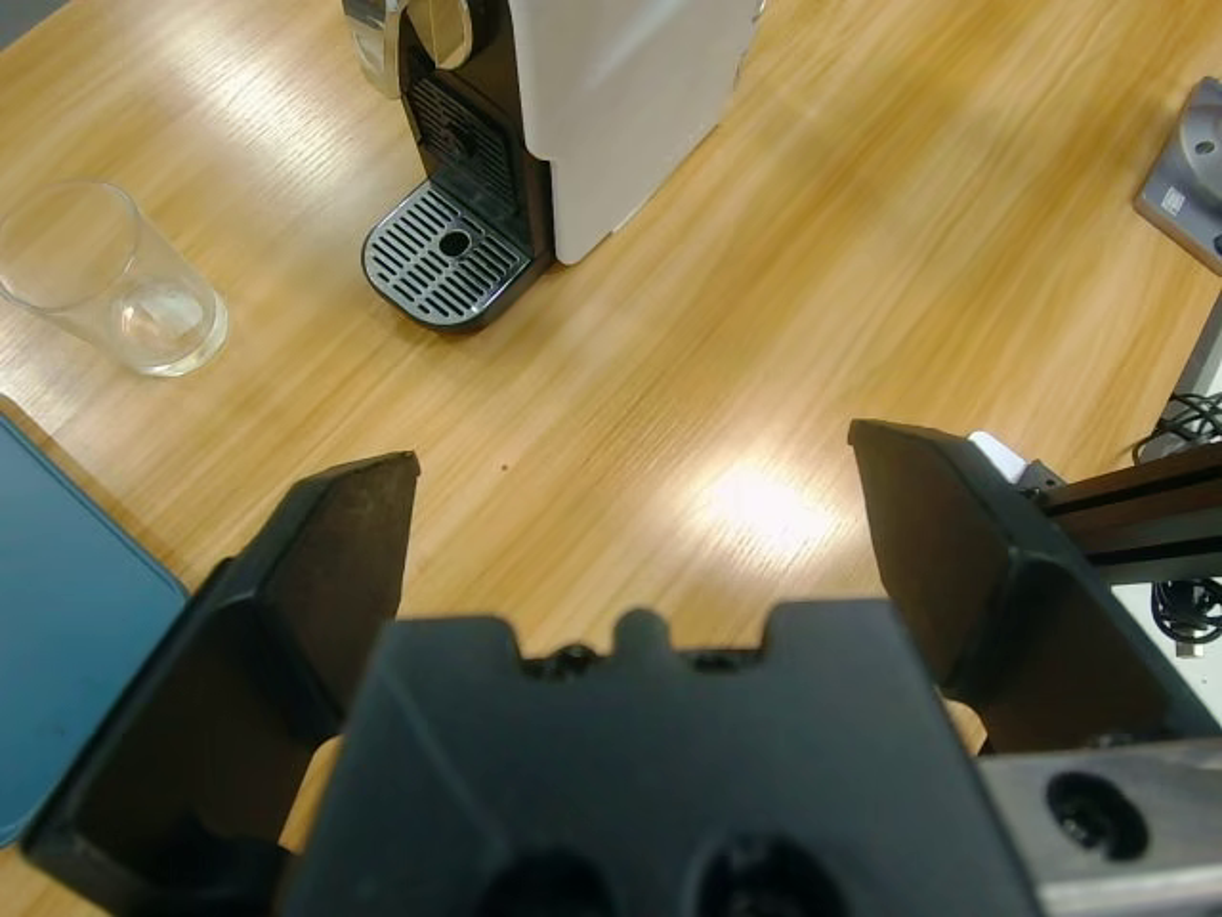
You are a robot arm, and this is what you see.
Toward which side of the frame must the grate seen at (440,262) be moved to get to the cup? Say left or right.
left
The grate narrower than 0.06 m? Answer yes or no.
no
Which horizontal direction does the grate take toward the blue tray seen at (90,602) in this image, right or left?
left
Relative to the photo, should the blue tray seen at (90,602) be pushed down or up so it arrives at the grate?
up
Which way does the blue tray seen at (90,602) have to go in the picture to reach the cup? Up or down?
up
